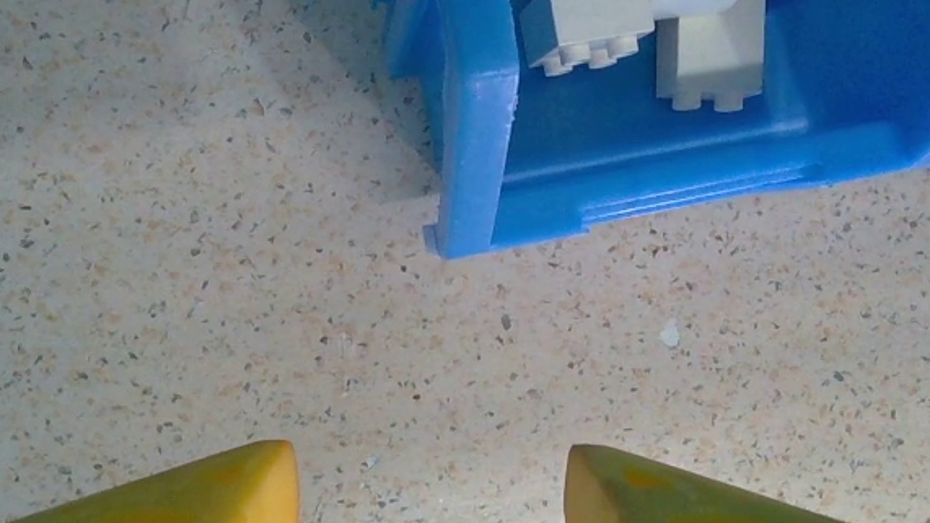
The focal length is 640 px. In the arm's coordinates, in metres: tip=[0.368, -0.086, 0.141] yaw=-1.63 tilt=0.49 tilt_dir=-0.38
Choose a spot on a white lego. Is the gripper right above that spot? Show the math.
White lego: pixel (590, 21)
Going straight down, the gripper lands at: (370, 341)
Gap right in the picture ≈ 0.063 m
Gap up in the picture ≈ 0.101 m
Picture right, in the arm's axes = (cos(yaw), sin(yaw)) = (cos(-1.63), sin(-1.63)) = (-0.059, -0.998)
Picture up, in the arm's axes = (-sin(yaw), cos(yaw)) = (0.998, -0.059)
Move = gap right × picture right + gap up × picture up = 0.063 × (-0.059, -0.998) + 0.101 × (0.998, -0.059) = (0.097, -0.069) m
New position = tip + move = (0.368, -0.086) + (0.097, -0.069) = (0.465, -0.155) m
Length of the move = √(0.097² + (-0.069)²) = 0.119 m
Lined up (within 0.02 m)? 0.119 ≥ 0.02, so no
